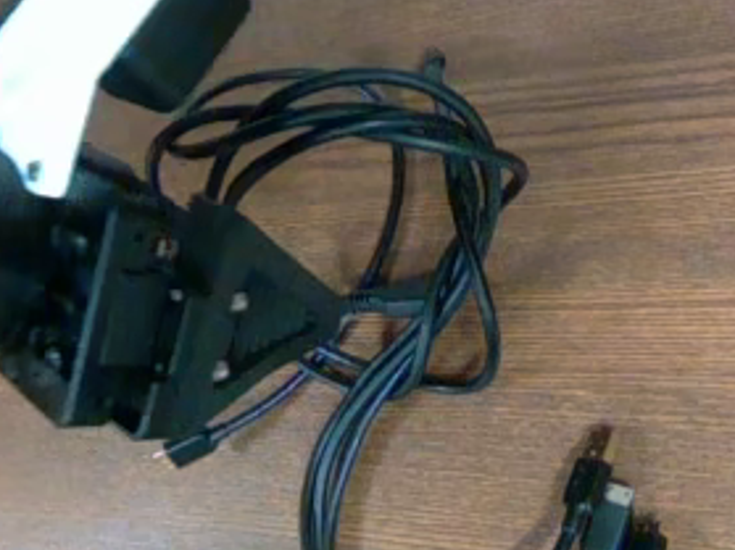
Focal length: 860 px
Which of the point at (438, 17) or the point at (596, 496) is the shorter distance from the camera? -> point at (596, 496)
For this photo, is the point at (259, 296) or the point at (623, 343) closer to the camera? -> point at (259, 296)
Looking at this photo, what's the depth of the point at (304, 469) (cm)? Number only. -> 38.5
